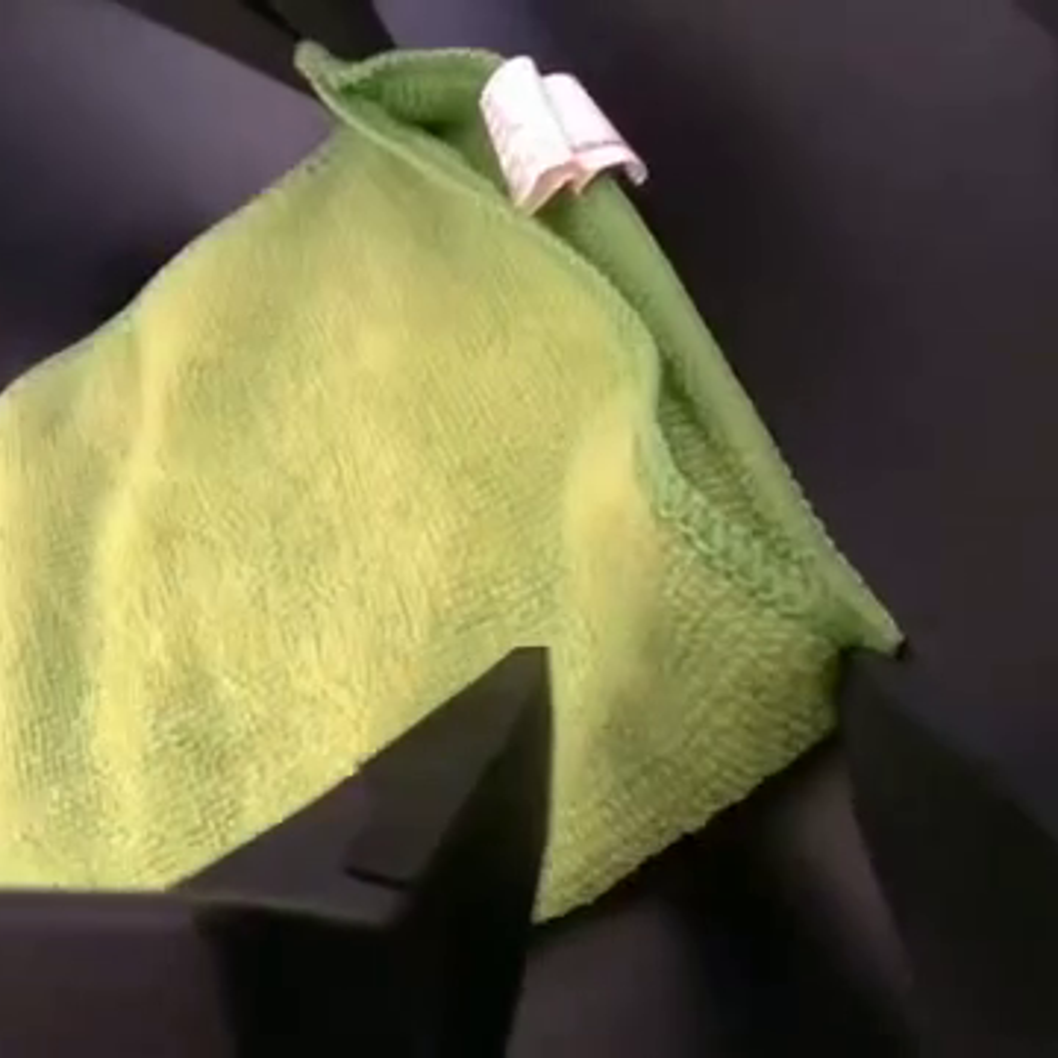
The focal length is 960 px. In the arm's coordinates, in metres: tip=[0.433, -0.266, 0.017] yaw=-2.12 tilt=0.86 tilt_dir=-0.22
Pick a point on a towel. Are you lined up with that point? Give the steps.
Towel: pixel (392, 459)
Where the gripper would land if lowered vertically: (720, 714)
Offset right in the picture ~ -0.051 m
Offset up in the picture ~ 0.046 m
Picture right, in the arm's axes = (cos(yaw), sin(yaw)) = (cos(-2.12), sin(-2.12)) = (-0.522, -0.853)
Picture up, in the arm's axes = (-sin(yaw), cos(yaw)) = (0.853, -0.522)
Move = offset right * picture right + offset up * picture up = -0.051 * (-0.522, -0.853) + 0.046 * (0.853, -0.522) = (0.066, 0.019) m
Goal = tip + move = (0.433, -0.266) + (0.066, 0.019) = (0.499, -0.247) m
Length of the move = sqrt(0.066**2 + 0.019**2) = 0.069 m
Lined up (within 0.02 m)? 0.069 >= 0.02, so no
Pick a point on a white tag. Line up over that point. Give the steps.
White tag: pixel (556, 136)
Where the gripper would land if lowered vertically: (720, 714)
Offset right in the picture ~ -0.015 m
Offset up in the picture ~ 0.084 m
Picture right, in the arm's axes = (cos(yaw), sin(yaw)) = (cos(-2.12), sin(-2.12)) = (-0.522, -0.853)
Picture up, in the arm's axes = (-sin(yaw), cos(yaw)) = (0.853, -0.522)
Move = offset right * picture right + offset up * picture up = -0.015 * (-0.522, -0.853) + 0.084 * (0.853, -0.522) = (0.079, -0.031) m
Goal = tip + move = (0.433, -0.266) + (0.079, -0.031) = (0.512, -0.297) m
Length of the move = sqrt(0.079**2 + (-0.031)**2) = 0.085 m
Already lined up (within 0.02 m)? 0.085 >= 0.02, so no
